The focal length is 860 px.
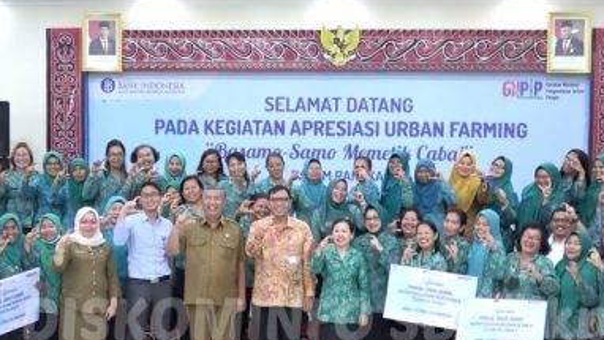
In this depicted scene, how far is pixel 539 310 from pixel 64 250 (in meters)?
3.08

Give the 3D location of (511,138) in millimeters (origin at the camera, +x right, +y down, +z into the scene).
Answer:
(2090, -312, 8580)

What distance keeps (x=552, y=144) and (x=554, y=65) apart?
2.54 ft

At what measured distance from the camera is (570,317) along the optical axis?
17.3 ft

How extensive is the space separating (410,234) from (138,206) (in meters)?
1.94

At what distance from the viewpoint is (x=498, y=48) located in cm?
858

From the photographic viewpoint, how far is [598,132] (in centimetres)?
851

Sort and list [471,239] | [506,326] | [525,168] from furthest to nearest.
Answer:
[525,168] > [471,239] > [506,326]

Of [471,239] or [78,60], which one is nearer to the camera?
[471,239]

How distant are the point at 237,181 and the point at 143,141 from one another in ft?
7.92

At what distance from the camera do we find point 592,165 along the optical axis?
758cm

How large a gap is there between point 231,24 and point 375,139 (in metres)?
1.89

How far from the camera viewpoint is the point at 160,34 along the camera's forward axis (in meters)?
8.85

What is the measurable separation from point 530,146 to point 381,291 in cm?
335

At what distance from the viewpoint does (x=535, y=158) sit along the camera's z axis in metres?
8.59

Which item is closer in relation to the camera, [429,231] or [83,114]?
[429,231]

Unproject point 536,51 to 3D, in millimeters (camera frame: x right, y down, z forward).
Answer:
(2319, -1166, 8543)

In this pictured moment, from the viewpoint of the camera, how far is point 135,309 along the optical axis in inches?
233

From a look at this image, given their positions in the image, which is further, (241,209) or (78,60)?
(78,60)

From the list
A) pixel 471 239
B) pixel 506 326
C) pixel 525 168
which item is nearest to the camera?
pixel 506 326

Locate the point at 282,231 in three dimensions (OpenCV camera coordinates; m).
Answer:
(-0.14, 0.43, 5.92)

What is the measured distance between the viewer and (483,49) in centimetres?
860

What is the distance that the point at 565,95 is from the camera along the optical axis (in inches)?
337
